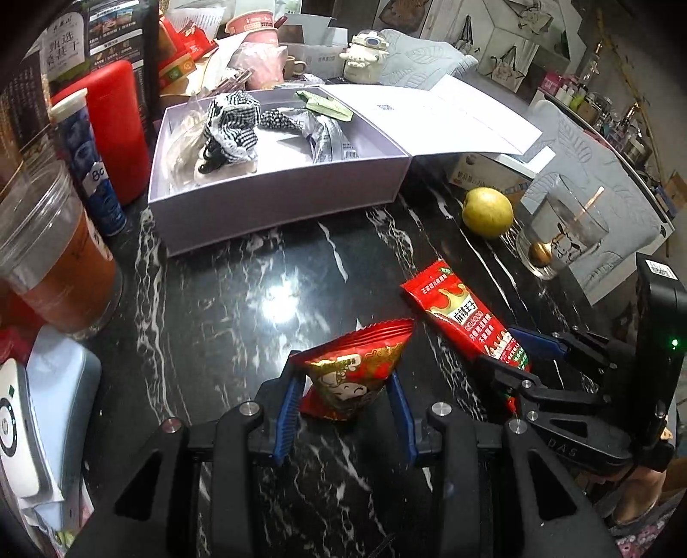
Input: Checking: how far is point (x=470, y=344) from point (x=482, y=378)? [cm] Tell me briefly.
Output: Looks like 3.3 cm.
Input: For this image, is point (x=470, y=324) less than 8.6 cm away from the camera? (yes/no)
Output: no
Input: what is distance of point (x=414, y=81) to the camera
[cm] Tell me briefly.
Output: The camera is 54.0 cm from point (x=414, y=81).
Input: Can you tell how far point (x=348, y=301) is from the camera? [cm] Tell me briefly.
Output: 19.2 cm from the camera.
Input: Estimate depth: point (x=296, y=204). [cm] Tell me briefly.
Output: Roughly 20.7 cm from the viewpoint.
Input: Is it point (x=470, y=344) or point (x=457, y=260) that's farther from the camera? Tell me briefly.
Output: Point (x=457, y=260) sits farther back.
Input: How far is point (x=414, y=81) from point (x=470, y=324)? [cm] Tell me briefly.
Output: roughly 70.9 cm
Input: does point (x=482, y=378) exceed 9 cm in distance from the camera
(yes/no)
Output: yes
